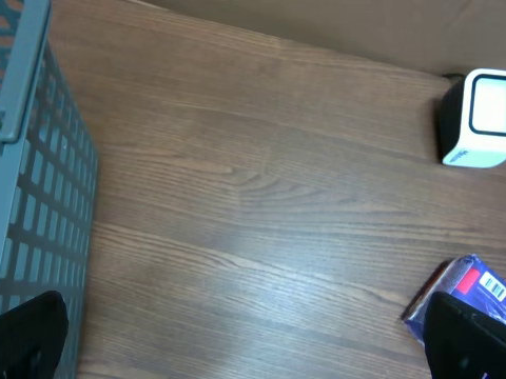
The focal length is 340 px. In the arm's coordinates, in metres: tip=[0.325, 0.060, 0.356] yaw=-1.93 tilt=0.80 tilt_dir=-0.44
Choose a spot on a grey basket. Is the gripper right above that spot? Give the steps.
Grey basket: at (0, 157)
Going straight down, the gripper lands at: (213, 310)
Gap right in the image ≈ -0.138 m
Gap up in the image ≈ 0.088 m
Image right, in the arm's axes = (cos(yaw), sin(yaw)) = (cos(-1.93), sin(-1.93)) = (-0.352, -0.936)
Image up, in the arm's axes = (-sin(yaw), cos(yaw)) = (0.936, -0.352)
Move = gap right × image right + gap up × image up = -0.138 × (-0.352, -0.936) + 0.088 × (0.936, -0.352) = (0.131, 0.098) m
Goal = tip + move = (0.325, 0.060) + (0.131, 0.098) = (0.456, 0.158) m
Distance to move = √(0.131² + 0.098²) = 0.164 m
Lined up (within 0.02 m)? 0.164 ≥ 0.02, so no
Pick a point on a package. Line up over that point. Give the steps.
Package: at (466, 279)
Going straight down, the gripper lands at: (213, 310)
Gap right in the image ≈ 0.311 m
Gap up in the image ≈ 0.037 m
Image right, in the arm's axes = (cos(yaw), sin(yaw)) = (cos(-1.93), sin(-1.93)) = (-0.352, -0.936)
Image up, in the arm's axes = (-sin(yaw), cos(yaw)) = (0.936, -0.352)
Move = gap right × image right + gap up × image up = 0.311 × (-0.352, -0.936) + 0.037 × (0.936, -0.352) = (-0.075, -0.304) m
Goal = tip + move = (0.325, 0.060) + (-0.075, -0.304) = (0.250, -0.244) m
Distance to move = √((-0.075)² + (-0.304)²) = 0.313 m
Already lined up (within 0.02 m)? 0.313 ≥ 0.02, so no
